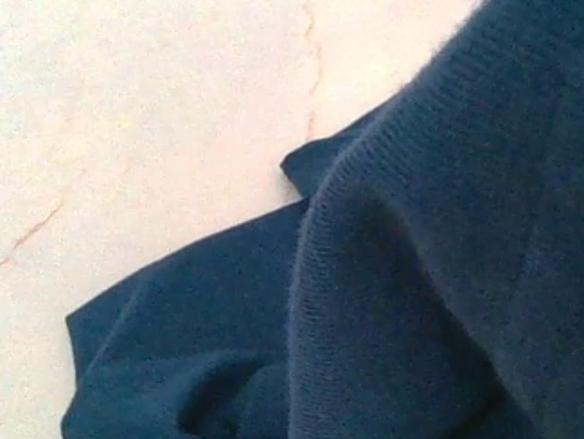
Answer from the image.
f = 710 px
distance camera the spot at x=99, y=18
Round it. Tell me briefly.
The spot at x=99, y=18 appears at a camera distance of 39 centimetres.
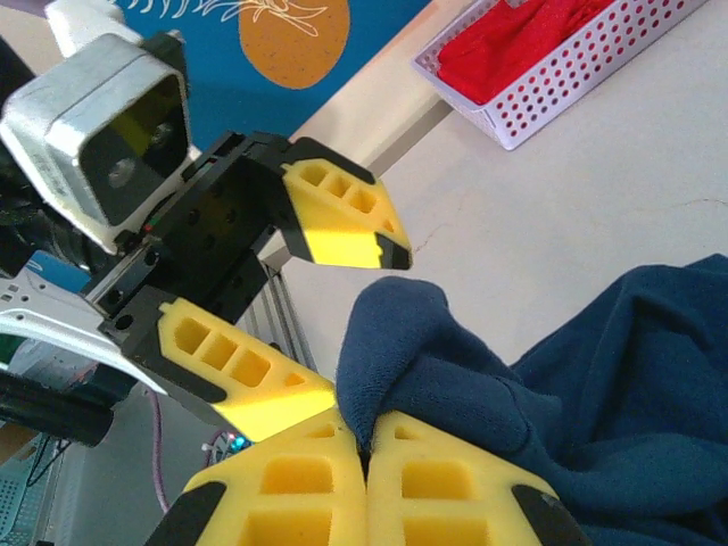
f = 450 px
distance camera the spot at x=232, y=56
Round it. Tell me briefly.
The spot at x=232, y=56 appears at a camera distance of 61 centimetres.
